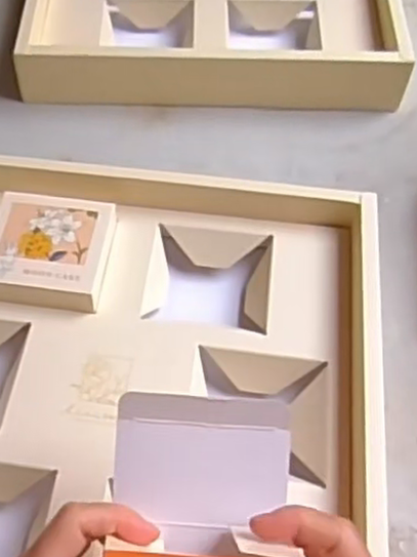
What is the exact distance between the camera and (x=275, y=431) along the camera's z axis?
343 mm

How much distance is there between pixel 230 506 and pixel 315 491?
0.355 feet

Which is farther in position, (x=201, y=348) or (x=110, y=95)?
(x=110, y=95)

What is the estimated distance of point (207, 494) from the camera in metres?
0.339

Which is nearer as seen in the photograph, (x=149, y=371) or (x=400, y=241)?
(x=149, y=371)

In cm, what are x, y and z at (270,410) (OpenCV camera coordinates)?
(3.0, 6.4, 34.5)

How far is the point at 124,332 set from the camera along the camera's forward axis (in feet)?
1.579

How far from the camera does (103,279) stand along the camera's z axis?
0.510 metres

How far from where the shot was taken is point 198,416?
34.5 cm

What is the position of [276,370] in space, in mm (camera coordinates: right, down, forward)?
(45, 63, 487)

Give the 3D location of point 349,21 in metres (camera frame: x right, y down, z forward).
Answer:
(0.135, -0.247, 0.706)

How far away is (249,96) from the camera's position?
69.0cm

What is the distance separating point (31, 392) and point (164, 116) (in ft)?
1.062

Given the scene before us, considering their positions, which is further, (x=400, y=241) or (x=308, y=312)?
(x=400, y=241)

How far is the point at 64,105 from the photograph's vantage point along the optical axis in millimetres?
673

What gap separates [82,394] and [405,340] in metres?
0.241

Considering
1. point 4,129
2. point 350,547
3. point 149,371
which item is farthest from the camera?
point 4,129

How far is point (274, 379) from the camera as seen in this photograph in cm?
48.7

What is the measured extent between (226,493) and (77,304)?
198mm

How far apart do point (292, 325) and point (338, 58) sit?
0.296 metres

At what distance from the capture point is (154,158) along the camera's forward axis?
0.633 meters

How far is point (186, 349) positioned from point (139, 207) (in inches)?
5.10

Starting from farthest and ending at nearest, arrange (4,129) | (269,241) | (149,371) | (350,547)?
1. (4,129)
2. (269,241)
3. (149,371)
4. (350,547)
